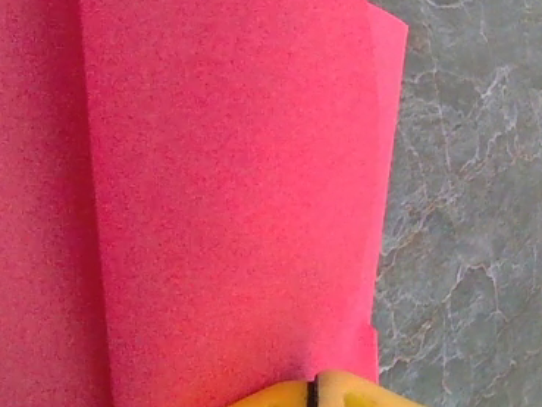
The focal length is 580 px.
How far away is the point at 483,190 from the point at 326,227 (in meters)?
0.058

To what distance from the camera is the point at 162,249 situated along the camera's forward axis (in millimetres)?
74

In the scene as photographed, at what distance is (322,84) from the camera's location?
0.289 feet

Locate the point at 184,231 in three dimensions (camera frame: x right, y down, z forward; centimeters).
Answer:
(-1.1, 0.4, 7.5)

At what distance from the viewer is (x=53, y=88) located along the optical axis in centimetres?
6.6

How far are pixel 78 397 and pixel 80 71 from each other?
0.039 meters

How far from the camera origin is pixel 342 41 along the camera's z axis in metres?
0.090

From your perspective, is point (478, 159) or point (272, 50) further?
point (478, 159)

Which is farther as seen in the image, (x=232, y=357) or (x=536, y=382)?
(x=536, y=382)

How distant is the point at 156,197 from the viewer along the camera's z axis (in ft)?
0.238

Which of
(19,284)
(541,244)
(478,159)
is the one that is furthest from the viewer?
(541,244)

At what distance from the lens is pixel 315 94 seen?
0.286ft

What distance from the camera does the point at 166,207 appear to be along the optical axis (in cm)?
7.4

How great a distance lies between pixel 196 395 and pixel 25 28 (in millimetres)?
50

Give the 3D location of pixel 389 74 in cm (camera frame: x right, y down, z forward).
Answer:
(2.2, -2.4, 10.4)

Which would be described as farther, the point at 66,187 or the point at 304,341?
the point at 304,341

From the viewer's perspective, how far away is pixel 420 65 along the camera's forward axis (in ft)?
0.364

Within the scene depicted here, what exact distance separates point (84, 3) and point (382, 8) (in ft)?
0.185

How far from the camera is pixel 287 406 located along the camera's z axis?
0.261 ft

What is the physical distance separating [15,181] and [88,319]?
0.062 feet

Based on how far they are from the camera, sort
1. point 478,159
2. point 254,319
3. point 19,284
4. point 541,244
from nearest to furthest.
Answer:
point 19,284
point 254,319
point 478,159
point 541,244

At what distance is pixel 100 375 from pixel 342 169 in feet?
0.156

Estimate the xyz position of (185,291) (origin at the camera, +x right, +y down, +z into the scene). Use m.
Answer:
(-0.011, 0.012, 0.077)
